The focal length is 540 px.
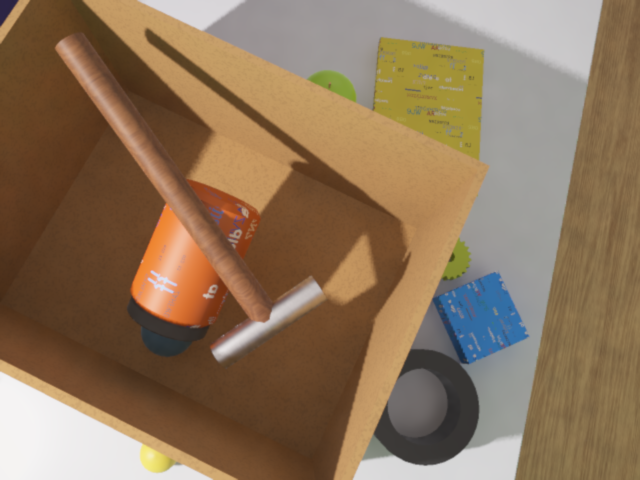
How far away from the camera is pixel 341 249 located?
63.4cm

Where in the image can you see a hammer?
(190, 211)

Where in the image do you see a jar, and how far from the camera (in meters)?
[184,273], 0.477 meters

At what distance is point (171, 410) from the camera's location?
49.0cm

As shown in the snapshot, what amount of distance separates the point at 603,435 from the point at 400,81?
1.03 meters

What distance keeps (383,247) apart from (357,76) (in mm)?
220

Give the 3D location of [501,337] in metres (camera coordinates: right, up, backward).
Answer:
(0.200, -0.107, -0.597)

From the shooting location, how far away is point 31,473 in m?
0.57

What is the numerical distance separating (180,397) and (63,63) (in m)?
0.35

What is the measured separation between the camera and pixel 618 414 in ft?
4.14

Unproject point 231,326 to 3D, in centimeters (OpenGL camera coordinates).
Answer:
(-10.0, -9.7, -61.0)

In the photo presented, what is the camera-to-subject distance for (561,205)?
2.169ft

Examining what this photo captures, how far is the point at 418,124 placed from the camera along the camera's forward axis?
2.156ft

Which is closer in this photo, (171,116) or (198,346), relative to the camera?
(198,346)

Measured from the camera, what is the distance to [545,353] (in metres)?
1.28

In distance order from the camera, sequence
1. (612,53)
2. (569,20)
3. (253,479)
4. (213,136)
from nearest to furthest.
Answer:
(253,479) → (213,136) → (569,20) → (612,53)

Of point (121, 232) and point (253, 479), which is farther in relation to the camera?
point (121, 232)

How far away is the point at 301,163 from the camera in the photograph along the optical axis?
61.5 centimetres

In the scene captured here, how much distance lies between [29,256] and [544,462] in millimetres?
1151
